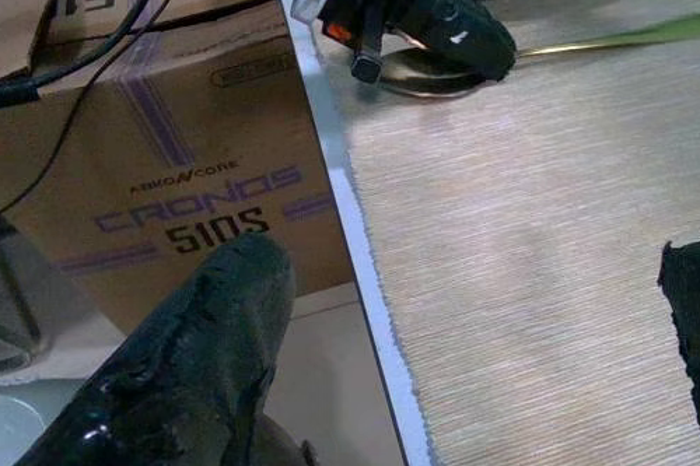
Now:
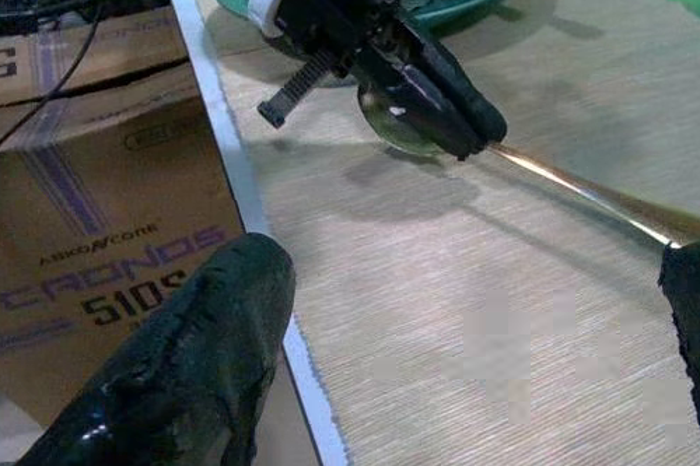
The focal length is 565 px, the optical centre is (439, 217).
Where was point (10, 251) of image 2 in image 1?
[105, 177]
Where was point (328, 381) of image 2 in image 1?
[409, 351]
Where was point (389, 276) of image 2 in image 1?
[478, 245]
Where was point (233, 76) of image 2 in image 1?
hidden
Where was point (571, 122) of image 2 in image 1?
[686, 88]
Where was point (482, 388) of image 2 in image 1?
[572, 377]
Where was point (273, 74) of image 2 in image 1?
hidden
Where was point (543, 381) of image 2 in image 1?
[641, 377]
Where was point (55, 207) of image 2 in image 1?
[146, 138]
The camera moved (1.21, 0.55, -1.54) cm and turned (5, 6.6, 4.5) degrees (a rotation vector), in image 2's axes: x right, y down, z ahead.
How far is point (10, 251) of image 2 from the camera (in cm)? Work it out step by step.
Match in image 1: (105, 177)
Lens distortion: small
Corrected for the turn = (105, 177) rotated by (-5, -6.6, -4.5) degrees = (10, 256)
Shift in y = 256 - 251 = 5 px, too small to triangulate
Depth by eye ≈ 68.1 cm
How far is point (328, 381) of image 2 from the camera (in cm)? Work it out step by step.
Match in image 1: (409, 351)
Lens distortion: small
Corrected for the turn = (409, 351) rotated by (-5, -6.6, -4.5) degrees = (355, 411)
Shift in y = 411 - 381 = 30 px
Pixels from centre = 411 - 217 = 194 px
Depth = (focal length · move down - pixels from centre · move ahead) / shift = (565 · 0.55 - 194 · (-1.54)) / 30 = (310.75 - (-298.76)) / 30 = 609.51 / 30 = 20.3 cm
